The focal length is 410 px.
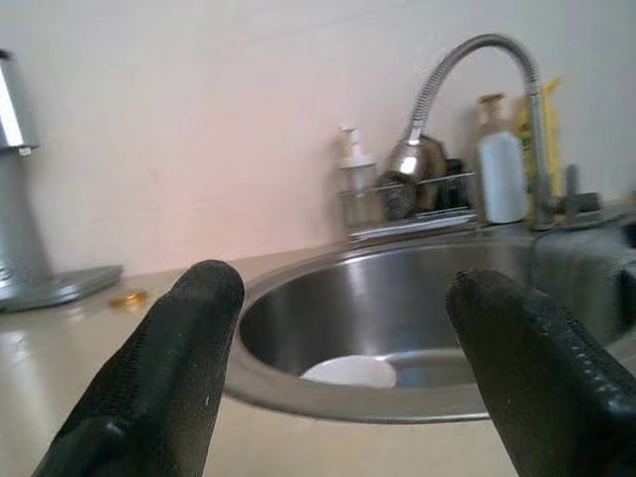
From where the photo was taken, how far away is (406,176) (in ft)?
1.42

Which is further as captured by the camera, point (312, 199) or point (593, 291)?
point (312, 199)

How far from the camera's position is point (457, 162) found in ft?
2.10

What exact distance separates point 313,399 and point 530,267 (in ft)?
1.26

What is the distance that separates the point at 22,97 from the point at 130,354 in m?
0.87

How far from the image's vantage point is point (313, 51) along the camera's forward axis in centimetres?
67.4

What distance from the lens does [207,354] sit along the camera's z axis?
77 millimetres

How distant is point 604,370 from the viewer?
0.198 ft

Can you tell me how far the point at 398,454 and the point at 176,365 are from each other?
5.90 inches

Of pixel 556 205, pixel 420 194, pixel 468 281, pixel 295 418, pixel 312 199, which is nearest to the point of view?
pixel 468 281

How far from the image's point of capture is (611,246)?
43.3 cm

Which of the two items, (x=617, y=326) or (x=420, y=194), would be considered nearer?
(x=617, y=326)

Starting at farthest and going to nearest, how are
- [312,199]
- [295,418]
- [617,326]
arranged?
1. [312,199]
2. [617,326]
3. [295,418]

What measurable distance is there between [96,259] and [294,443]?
73.2 centimetres

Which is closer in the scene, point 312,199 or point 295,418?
point 295,418

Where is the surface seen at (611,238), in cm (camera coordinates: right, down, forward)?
(34.8, 0.0, 47.7)

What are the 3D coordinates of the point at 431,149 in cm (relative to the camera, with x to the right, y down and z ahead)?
(16.6, -13.1, 59.6)

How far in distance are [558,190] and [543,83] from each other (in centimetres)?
17.0

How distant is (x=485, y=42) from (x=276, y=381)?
45.4 centimetres

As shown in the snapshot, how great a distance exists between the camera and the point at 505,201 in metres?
0.61

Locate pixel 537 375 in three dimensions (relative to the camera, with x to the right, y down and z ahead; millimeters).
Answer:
(36, 23, 67)

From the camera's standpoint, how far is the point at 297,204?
723 mm

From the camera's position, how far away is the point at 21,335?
51.6cm
